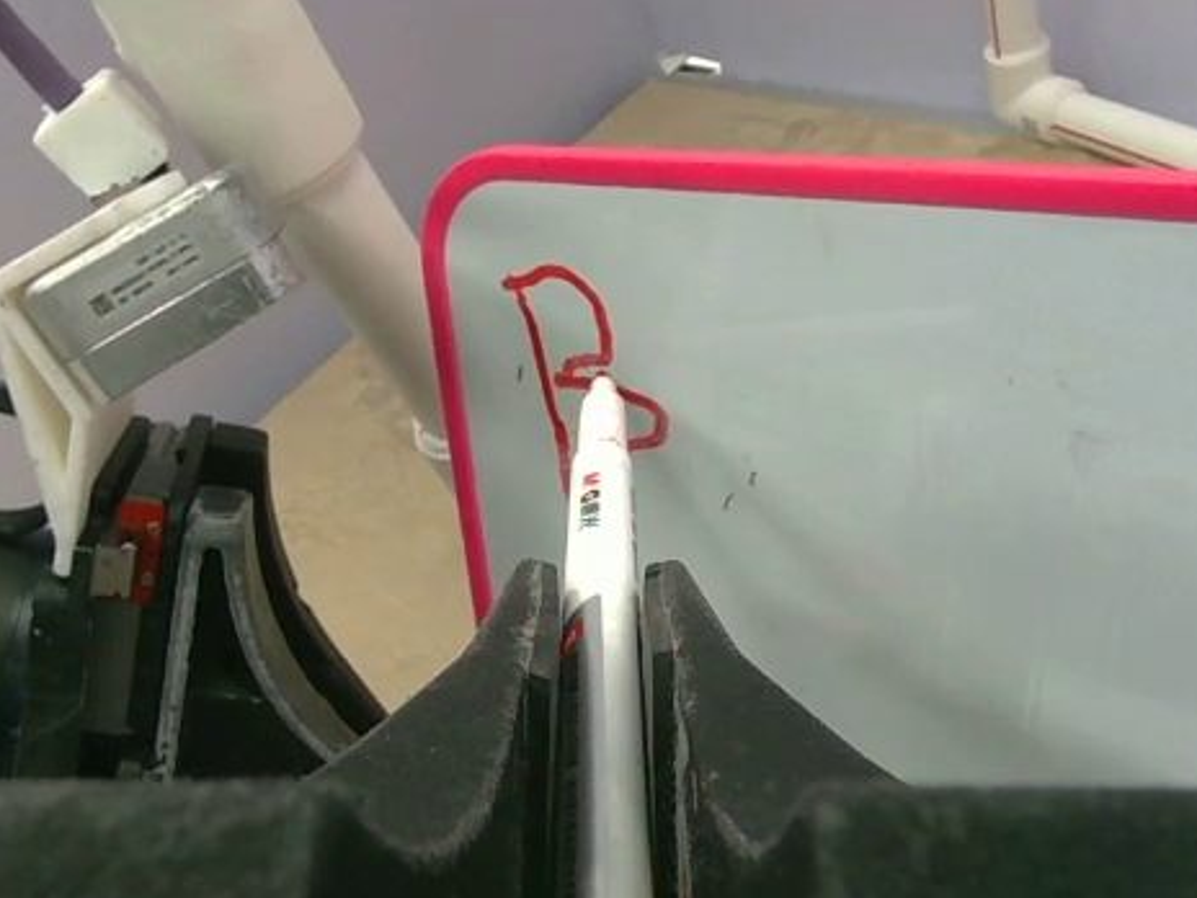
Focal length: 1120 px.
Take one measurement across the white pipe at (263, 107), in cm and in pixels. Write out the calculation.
True size ≈ 3.2 cm
Endpoints: (197, 147), (334, 65)
Apparent size = sqrt((334 - 197)^2 + (147 - 65)^2) = 160 px
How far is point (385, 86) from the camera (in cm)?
67.8
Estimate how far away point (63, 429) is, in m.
0.191
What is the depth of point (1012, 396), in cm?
17.4
